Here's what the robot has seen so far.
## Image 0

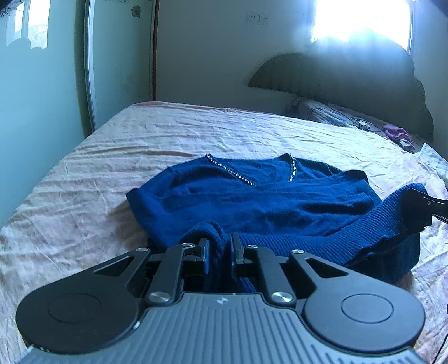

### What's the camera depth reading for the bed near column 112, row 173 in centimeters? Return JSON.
{"answer_cm": 35.9}

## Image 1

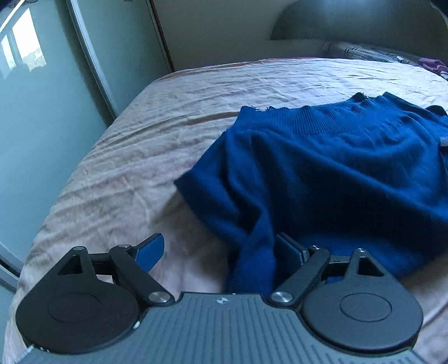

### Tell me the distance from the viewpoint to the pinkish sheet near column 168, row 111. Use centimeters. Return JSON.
{"answer_cm": 38.2}

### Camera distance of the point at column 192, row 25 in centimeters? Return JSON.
{"answer_cm": 111.4}

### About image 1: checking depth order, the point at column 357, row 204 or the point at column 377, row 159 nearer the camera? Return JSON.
{"answer": "point at column 357, row 204"}

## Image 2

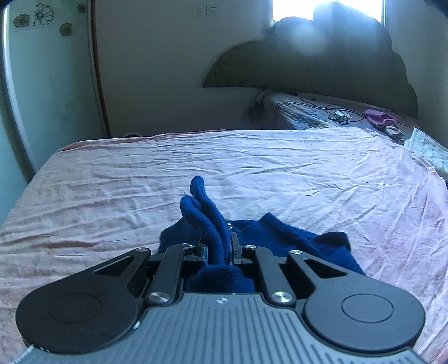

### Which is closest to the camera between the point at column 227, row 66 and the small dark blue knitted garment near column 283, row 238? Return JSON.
{"answer": "small dark blue knitted garment near column 283, row 238"}

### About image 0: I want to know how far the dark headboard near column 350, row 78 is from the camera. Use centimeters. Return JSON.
{"answer_cm": 127.1}

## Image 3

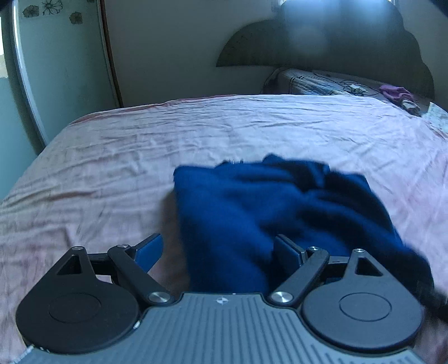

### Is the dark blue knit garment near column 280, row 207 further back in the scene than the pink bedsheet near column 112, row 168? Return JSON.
{"answer": false}

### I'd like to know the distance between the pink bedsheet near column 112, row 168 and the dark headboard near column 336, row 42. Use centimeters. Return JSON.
{"answer_cm": 155.1}

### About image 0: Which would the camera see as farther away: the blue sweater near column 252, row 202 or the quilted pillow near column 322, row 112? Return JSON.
{"answer": "quilted pillow"}

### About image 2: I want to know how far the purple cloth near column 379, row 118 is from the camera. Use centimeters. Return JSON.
{"answer_cm": 89.3}

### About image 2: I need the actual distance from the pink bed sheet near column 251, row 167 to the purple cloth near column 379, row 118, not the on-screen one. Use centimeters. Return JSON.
{"answer_cm": 100.3}

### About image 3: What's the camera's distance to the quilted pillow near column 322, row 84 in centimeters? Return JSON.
{"answer_cm": 78.0}

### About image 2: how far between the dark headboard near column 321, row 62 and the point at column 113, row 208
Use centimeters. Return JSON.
{"answer_cm": 152.7}

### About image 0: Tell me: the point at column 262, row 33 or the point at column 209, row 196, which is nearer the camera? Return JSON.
{"answer": "point at column 209, row 196"}

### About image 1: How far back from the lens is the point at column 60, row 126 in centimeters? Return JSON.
{"answer_cm": 54.0}

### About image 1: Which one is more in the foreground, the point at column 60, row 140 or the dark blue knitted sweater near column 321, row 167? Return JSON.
{"answer": "dark blue knitted sweater near column 321, row 167"}

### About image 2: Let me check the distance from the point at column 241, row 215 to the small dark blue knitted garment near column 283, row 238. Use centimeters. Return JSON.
{"answer_cm": 8.5}

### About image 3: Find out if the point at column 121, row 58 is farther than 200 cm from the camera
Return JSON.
{"answer": false}

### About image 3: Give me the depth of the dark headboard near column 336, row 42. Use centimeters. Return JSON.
{"answer_cm": 101.9}

